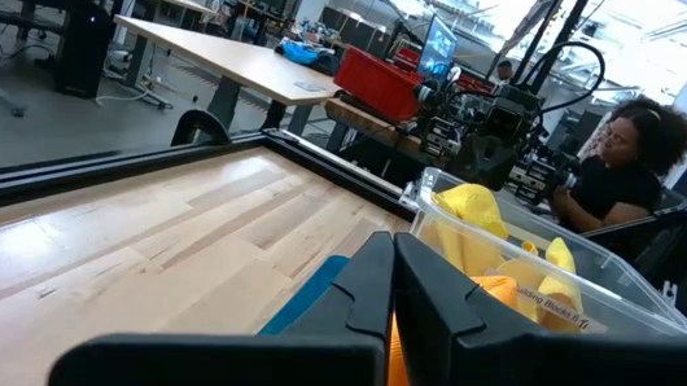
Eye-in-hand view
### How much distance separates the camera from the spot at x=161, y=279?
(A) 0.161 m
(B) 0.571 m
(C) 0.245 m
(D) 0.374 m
(D)

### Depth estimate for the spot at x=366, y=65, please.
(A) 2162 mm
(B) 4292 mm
(A)

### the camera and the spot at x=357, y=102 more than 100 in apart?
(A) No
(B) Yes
(A)

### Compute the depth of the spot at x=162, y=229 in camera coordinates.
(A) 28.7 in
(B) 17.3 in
(B)

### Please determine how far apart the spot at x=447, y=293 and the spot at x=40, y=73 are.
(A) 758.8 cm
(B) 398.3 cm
(B)

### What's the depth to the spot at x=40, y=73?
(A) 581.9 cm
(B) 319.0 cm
(B)

